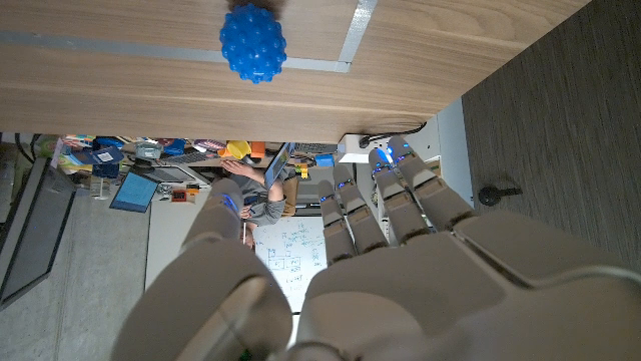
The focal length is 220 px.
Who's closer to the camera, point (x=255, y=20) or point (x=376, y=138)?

Point (x=255, y=20)

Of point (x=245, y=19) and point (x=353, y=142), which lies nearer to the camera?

Point (x=245, y=19)

